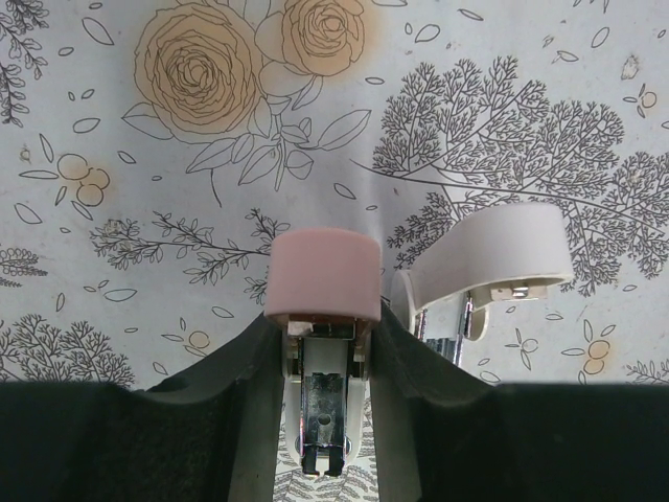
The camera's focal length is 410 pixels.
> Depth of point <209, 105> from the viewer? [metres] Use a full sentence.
The camera is separated from point <209, 105> by 0.129 metres.
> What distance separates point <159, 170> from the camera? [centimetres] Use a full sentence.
Relative to the camera, point <159, 170> sits at a depth of 13.3 centimetres.
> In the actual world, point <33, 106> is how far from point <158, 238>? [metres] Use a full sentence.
The vector from point <33, 106> to point <158, 238> has a length of 0.054 metres.
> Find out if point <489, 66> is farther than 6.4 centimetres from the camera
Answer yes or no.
yes
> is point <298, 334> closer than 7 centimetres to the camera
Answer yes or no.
no
